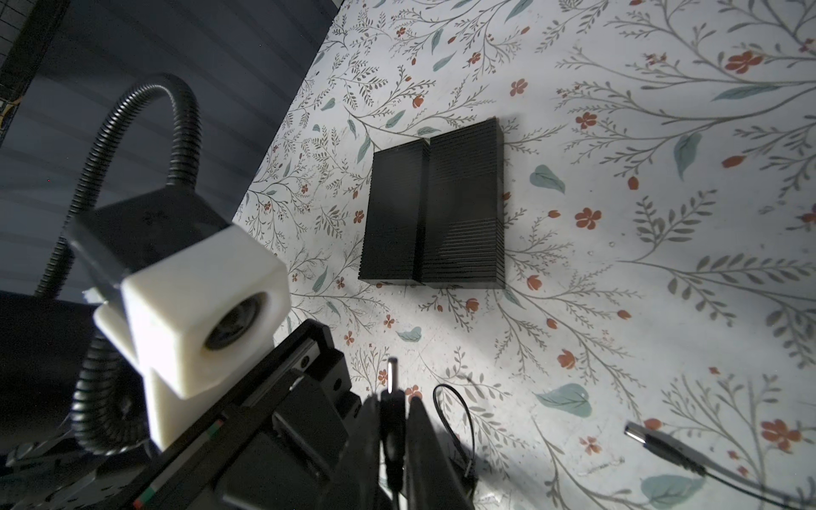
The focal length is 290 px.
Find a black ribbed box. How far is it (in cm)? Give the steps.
Location: (395, 222)
Edge pixels: (388, 284), (404, 144)
Span in the image = sqrt((404 - 388)**2 + (284 - 144)**2) = 141 px
Actual span ~ 14.1 cm
Distance from the camera = focal length * actual span / span in the image = 290 * 14.1 / 141 = 29.0 cm
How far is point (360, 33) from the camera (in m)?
0.46
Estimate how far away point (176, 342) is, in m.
0.06
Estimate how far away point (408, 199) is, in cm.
28.6
